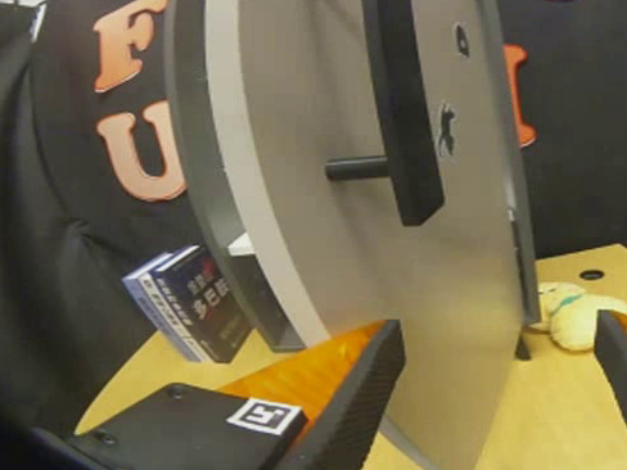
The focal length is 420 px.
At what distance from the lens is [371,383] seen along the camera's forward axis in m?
0.126

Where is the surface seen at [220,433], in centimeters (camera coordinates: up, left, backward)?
(-4.9, 2.6, -8.3)

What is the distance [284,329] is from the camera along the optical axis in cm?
70.5

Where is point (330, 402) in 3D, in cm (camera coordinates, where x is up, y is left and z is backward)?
(-5.0, 0.0, -10.5)

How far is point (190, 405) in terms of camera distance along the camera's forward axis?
0.314ft

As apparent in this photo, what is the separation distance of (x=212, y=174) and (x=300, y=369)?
19.04 inches

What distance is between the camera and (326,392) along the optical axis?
11.2 centimetres

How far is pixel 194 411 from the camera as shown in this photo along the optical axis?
0.093 meters

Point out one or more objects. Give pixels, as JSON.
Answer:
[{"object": "small pale plush toy", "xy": [578, 316]}, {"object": "grey cabinet door", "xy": [328, 216]}, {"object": "dark bar handle", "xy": [398, 68]}, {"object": "wooden table", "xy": [544, 435]}]

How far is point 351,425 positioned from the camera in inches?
4.02

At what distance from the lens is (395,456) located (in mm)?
454

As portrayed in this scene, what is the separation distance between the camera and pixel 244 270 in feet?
2.046
